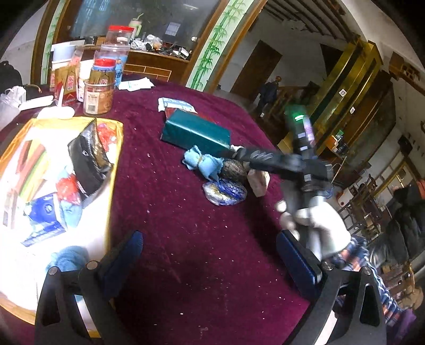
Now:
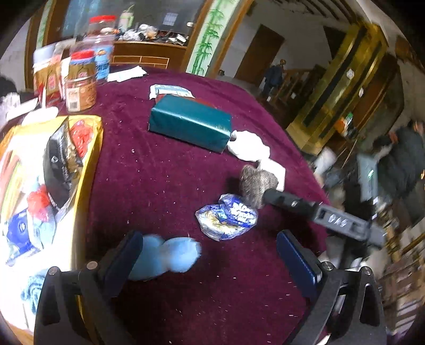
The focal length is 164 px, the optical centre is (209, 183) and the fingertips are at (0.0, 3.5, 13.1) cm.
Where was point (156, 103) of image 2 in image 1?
[168, 116]
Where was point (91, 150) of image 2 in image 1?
[118, 150]
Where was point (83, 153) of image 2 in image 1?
[106, 152]
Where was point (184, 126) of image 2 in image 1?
[192, 139]
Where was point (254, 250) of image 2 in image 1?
[248, 241]
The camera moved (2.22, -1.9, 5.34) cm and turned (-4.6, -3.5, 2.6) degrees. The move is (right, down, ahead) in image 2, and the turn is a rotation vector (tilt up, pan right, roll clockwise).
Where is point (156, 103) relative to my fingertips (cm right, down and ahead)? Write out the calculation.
Same point in image 1: (168, 116)
Lens distortion: too large to triangulate
Estimated depth ~ 25.1 cm
Right of the camera ~ -9.3 cm
Down from the camera ~ -13.9 cm
Offset = (right, down, depth) - fingertips = (-9.3, -13.9, 25.1) - (0.0, 3.5, 13.1) = (-9.3, -17.4, 12.0) cm
Is that point where the fingertips would close? no
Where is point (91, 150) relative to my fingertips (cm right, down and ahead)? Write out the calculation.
Same point in image 1: (118, 150)
Lens distortion: too large to triangulate
Estimated depth ~ 15.7 cm
Right of the camera ~ -14.4 cm
Down from the camera ~ -3.9 cm
Offset = (right, down, depth) - fingertips = (-14.4, -3.9, 15.7) - (0.0, 3.5, 13.1) = (-14.4, -7.4, 2.6) cm
Is that point where the fingertips would close? no
